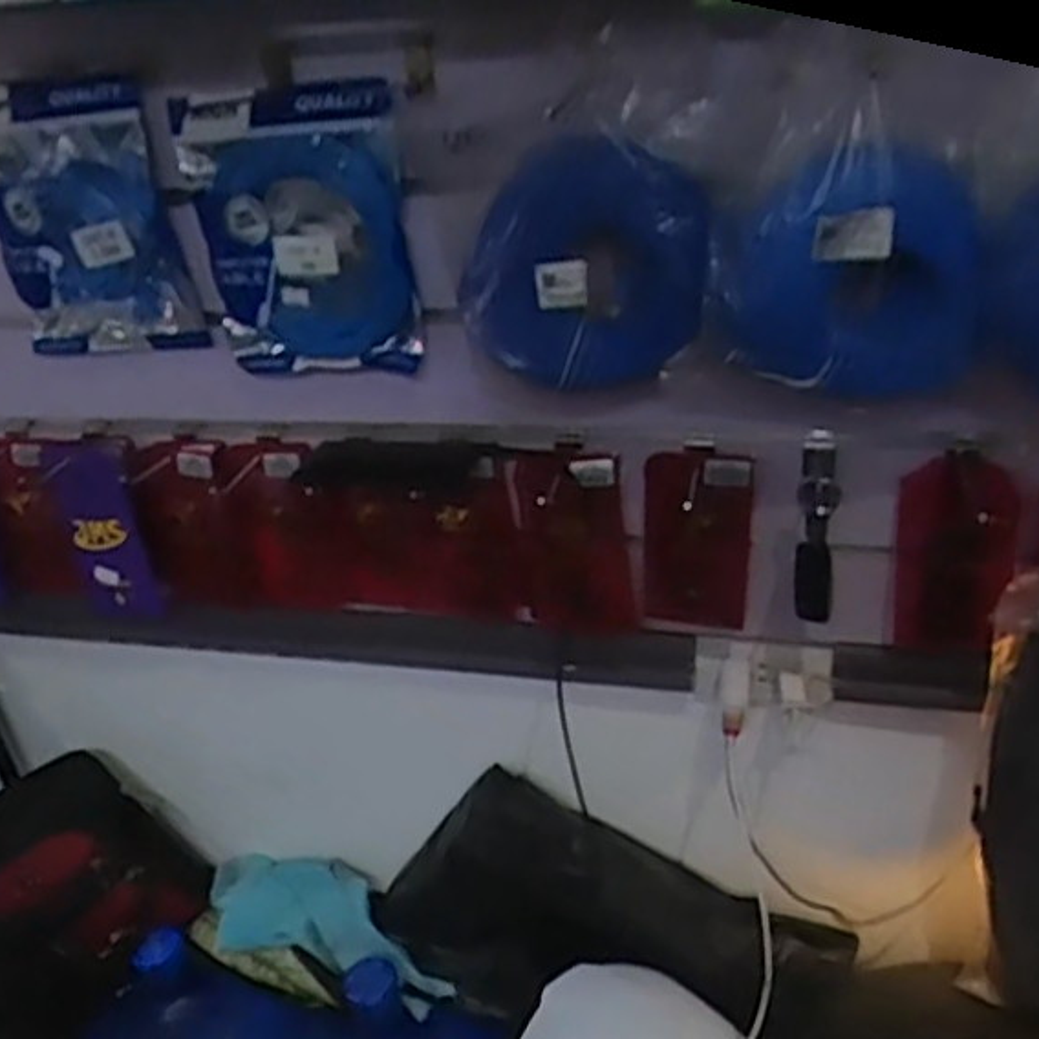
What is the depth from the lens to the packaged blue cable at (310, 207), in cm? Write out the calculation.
Edge pixels: (295, 84), (295, 374)
Physical size parallel to the image plane ≈ 24.3 cm
Size in pixels = 374 − 84 = 290 px
Focal length ≈ 1050 px
Distance from the camera = focal length × physical size ÷ size in pixels = 1050 × 24.3 ÷ 290 = 88.0 cm
